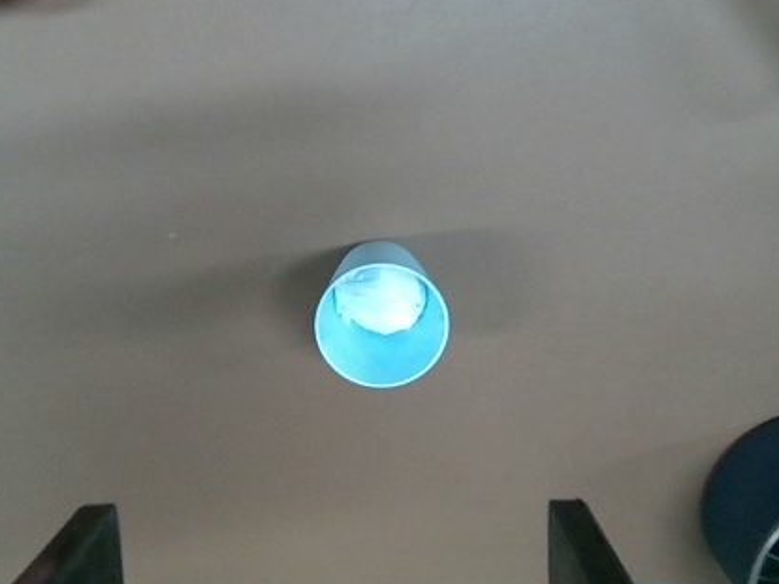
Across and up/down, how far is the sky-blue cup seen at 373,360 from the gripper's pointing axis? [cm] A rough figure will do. 1 to the right, then 4 down
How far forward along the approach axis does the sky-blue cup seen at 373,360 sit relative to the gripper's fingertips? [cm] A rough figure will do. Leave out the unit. 29
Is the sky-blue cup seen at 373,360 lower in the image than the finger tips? nope
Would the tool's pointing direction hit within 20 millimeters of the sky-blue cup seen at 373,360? nope
